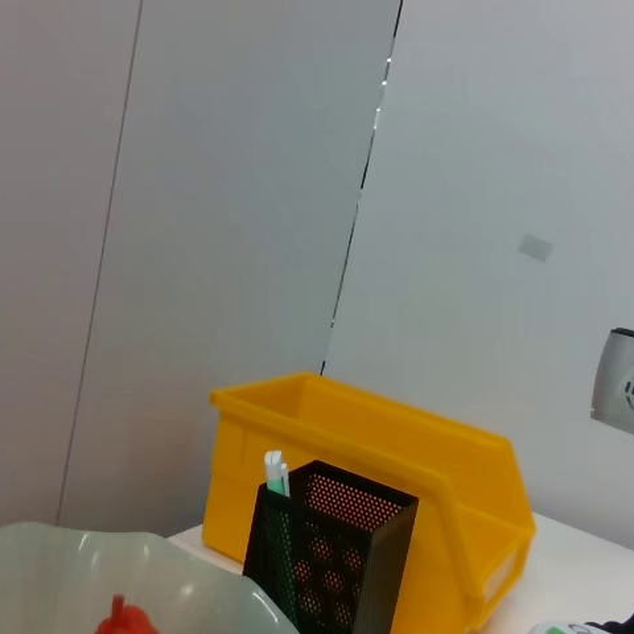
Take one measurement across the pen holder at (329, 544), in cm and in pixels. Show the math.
True size ≈ 9.2 cm
Opposite edges: (250, 534), (403, 568)
Size in pixels = sqrt((403 - 250)^2 + (568 - 534)^2) = 157 px
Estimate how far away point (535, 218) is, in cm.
82.0
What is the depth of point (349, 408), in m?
0.654
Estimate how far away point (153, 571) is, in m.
0.457
